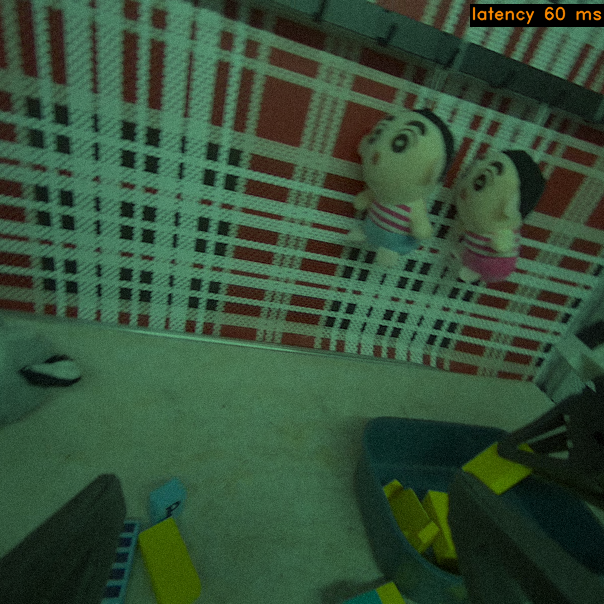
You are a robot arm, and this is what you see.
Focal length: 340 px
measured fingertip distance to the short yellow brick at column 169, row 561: 253 millimetres
